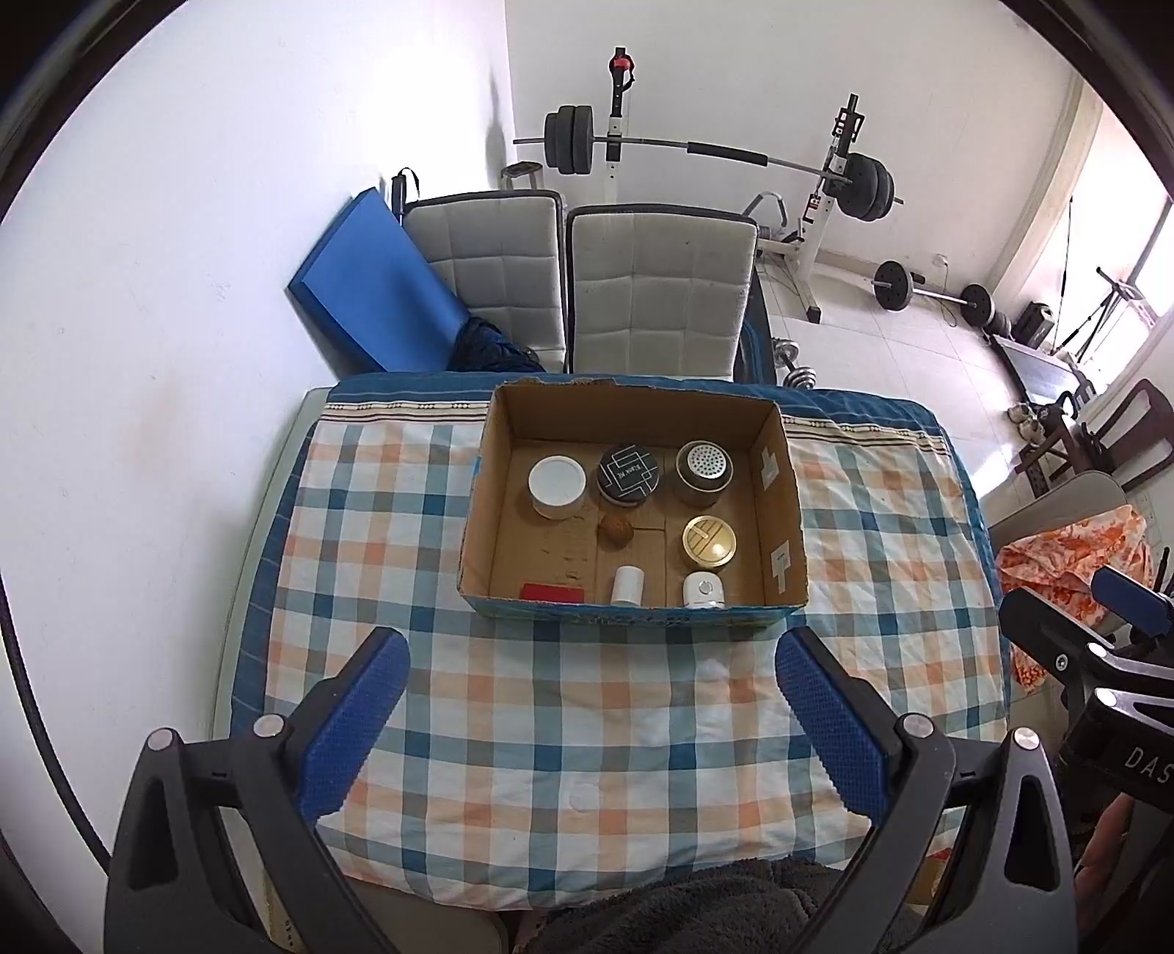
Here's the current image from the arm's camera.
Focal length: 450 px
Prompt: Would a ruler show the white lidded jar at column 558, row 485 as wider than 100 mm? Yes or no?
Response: no

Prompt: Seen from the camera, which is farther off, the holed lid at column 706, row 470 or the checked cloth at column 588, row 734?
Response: holed lid

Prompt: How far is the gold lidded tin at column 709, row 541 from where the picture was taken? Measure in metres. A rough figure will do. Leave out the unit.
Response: 0.49

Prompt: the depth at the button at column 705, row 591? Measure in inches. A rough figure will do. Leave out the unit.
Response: 18

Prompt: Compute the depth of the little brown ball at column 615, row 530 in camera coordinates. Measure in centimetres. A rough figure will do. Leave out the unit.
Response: 51

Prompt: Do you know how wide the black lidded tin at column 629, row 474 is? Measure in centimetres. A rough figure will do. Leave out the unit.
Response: 8

